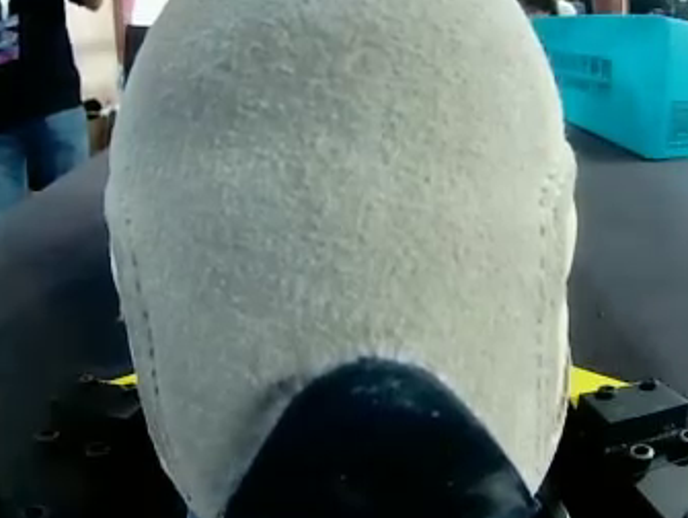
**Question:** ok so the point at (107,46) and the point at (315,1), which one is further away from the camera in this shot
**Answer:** the point at (107,46)

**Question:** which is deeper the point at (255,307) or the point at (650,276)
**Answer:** the point at (650,276)

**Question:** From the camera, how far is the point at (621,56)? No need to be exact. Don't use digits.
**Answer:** three hundred thirty-nine millimetres

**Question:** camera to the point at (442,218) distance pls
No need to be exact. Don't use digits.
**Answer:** fifty-two millimetres

